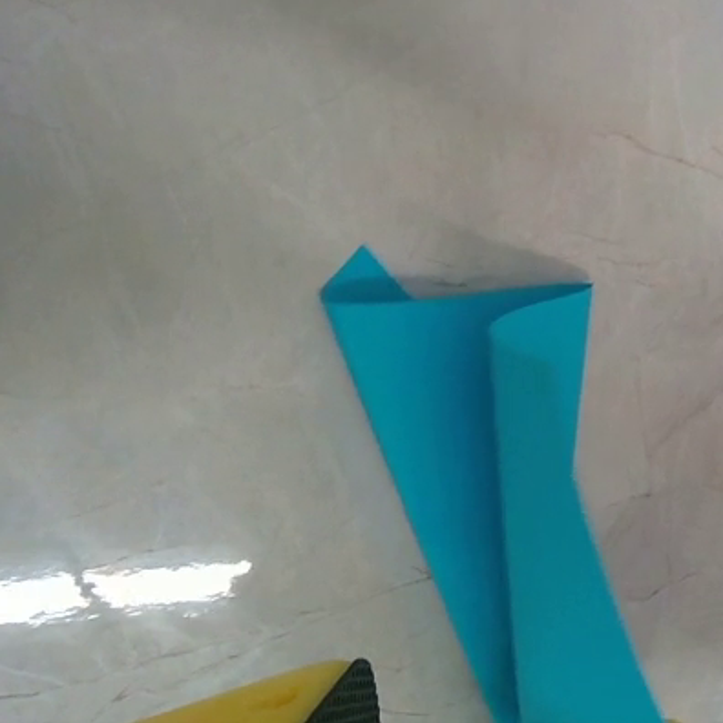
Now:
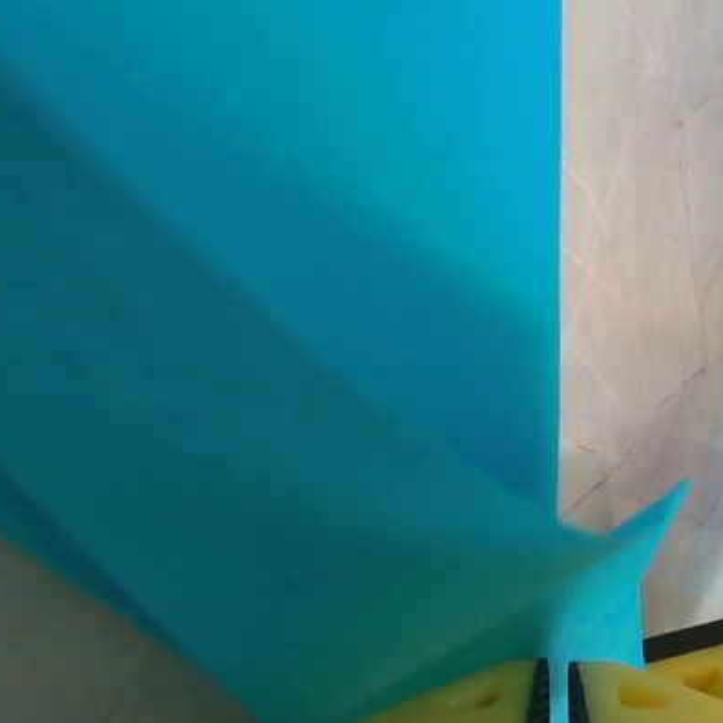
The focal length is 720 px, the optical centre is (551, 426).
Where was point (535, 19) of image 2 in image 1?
[551, 315]
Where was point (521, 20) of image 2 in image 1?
[544, 316]
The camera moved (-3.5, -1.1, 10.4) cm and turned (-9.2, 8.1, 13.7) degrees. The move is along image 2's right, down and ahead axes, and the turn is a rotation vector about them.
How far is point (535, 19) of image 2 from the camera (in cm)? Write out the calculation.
Match in image 1: (551, 315)
Lens distortion: small
Corrected for the turn = (551, 315) rotated by (9.2, -8.1, -13.7) degrees = (405, 207)
Shift in y = 207 − 19 = 188 px
Pixels from centre = 207 − 426 = -219 px
Depth = (focal length × move down − pixels from centre × move ahead) ÷ shift = (720 × (-1.1) − (-219) × 10.4) ÷ 188 = (-792 − (-2277.6)) ÷ 188 = 1485.6 ÷ 188 = 7.9 cm
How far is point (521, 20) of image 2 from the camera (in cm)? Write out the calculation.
Match in image 1: (544, 316)
Lens distortion: small
Corrected for the turn = (544, 316) rotated by (9.2, -8.1, -13.7) degrees = (398, 210)
Shift in y = 210 − 20 = 190 px
Pixels from centre = 210 − 426 = -216 px
Depth = (focal length × move down − pixels from centre × move ahead) ÷ shift = (720 × (-1.1) − (-216) × 10.4) ÷ 190 = (-792 − (-2246.4)) ÷ 190 = 1454.4 ÷ 190 = 7.7 cm
